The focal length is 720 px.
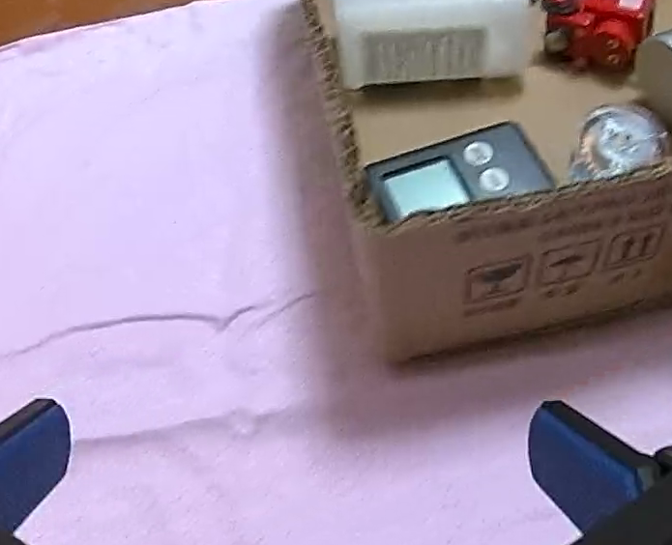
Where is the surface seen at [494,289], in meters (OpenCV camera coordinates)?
(0.049, 0.005, 0.219)

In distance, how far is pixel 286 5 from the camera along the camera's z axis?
1.277 ft

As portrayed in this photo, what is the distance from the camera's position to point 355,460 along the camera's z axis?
0.23 metres

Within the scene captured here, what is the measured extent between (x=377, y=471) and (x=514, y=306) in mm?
69

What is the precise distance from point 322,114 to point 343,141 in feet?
0.41

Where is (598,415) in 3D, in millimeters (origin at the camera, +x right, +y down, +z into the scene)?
(89, 49, 230)

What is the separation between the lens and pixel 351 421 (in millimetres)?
238

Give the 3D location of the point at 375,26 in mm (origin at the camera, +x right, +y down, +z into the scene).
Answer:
(17, -99, 279)

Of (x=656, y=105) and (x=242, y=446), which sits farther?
(x=656, y=105)

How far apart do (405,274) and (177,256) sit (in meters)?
0.12

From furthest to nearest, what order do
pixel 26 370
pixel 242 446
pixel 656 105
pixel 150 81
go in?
pixel 150 81 → pixel 656 105 → pixel 26 370 → pixel 242 446

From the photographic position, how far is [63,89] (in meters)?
0.36

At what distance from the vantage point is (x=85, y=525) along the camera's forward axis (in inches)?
8.72

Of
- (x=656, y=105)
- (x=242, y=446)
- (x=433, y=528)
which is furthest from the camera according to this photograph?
(x=656, y=105)

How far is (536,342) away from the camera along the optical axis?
249 mm

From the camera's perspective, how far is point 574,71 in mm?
308

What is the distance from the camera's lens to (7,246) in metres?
0.30

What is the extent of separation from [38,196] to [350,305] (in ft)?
0.52

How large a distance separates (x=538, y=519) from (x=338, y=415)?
75 millimetres

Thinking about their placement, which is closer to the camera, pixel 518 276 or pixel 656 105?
pixel 518 276

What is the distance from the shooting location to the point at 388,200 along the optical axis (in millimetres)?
265

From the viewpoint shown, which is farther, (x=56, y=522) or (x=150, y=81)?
(x=150, y=81)

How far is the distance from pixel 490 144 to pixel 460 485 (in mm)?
130
